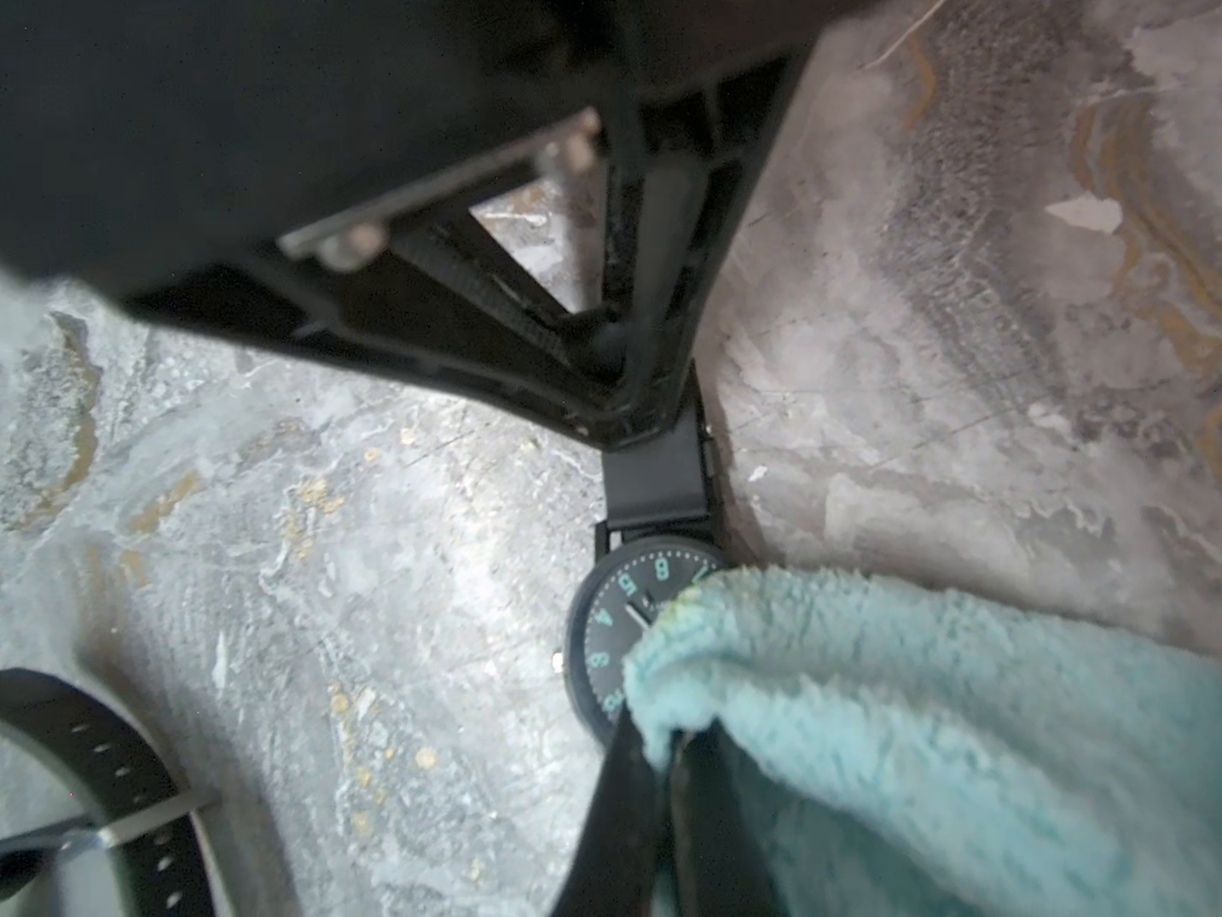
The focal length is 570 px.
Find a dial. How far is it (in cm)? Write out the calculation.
Location: (626, 591)
Endpoints: (571, 696), (680, 536)
Size in pixels = √((680 − 571)² + (696 − 536)²) = 194 px
True size ≈ 3.6 cm
Depth = focal length × true size ÷ size in pixels = 570 × 3.6 ÷ 194 = 10.6 cm
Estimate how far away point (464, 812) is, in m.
0.120
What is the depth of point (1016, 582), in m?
0.106
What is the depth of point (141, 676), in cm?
13.6
